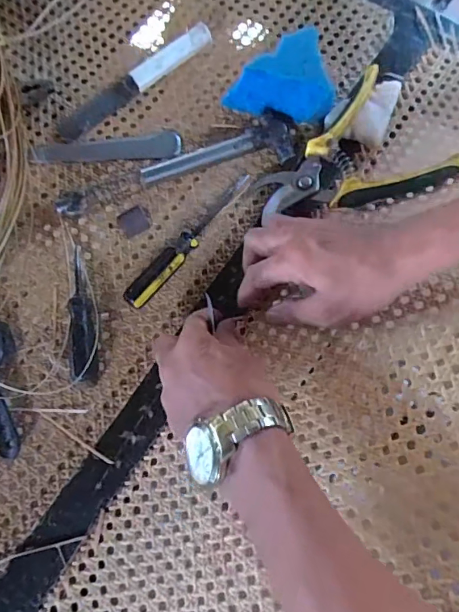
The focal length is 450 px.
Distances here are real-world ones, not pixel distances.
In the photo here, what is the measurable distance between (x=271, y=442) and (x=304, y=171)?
0.884 feet

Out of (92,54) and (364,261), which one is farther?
(92,54)

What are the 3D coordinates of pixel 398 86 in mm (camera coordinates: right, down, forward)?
(171, -222, 458)

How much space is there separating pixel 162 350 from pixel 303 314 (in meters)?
0.118

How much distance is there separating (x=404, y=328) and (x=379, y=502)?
133mm

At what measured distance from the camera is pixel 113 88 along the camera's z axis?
18.96 inches

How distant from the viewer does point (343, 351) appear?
0.375m

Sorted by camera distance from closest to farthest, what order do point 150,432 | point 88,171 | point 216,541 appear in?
point 216,541
point 150,432
point 88,171

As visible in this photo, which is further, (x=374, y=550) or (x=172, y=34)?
(x=172, y=34)

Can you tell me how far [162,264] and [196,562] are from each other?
0.249 meters

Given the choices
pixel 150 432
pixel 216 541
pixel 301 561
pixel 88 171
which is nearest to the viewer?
pixel 301 561

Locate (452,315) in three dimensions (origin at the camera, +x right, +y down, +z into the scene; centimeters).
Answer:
(17.3, 0.7, 35.3)

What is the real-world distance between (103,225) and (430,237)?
30.1 cm

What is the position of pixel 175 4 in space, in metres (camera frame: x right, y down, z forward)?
(-0.060, -0.335, 0.503)

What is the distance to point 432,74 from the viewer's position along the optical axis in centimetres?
48.0

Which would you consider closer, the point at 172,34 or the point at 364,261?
the point at 364,261

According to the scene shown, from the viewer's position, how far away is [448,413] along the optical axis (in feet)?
1.054

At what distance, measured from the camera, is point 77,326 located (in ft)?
1.330

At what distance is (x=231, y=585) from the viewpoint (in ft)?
1.090

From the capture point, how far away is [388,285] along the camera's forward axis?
0.330 m

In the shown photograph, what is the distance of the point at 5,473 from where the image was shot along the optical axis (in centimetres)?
39.9

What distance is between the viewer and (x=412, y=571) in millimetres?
289

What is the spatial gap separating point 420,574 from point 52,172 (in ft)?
1.521
